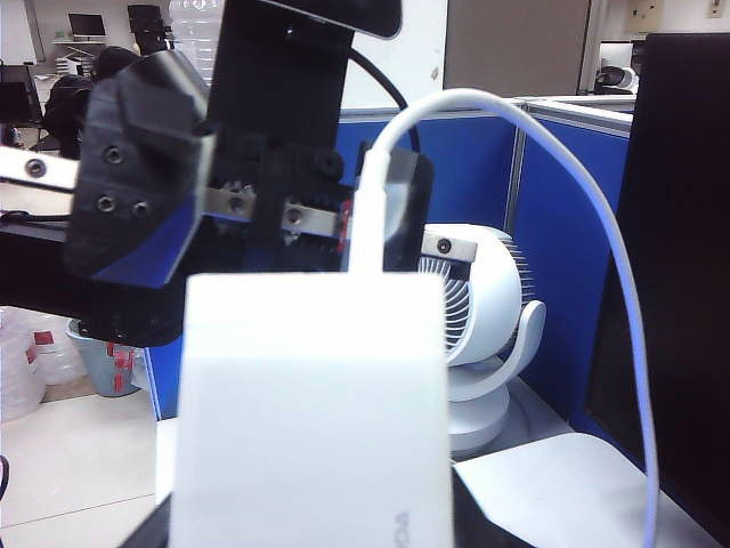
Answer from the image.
the spot at pixel (x=25, y=352) range from camera (centimetres) = 167.7
which nearer the spot at pixel (x=646, y=130) or the spot at pixel (x=317, y=211) = spot at pixel (x=317, y=211)
viewer distance to the spot at pixel (x=537, y=405) (centimetres) = 81.2
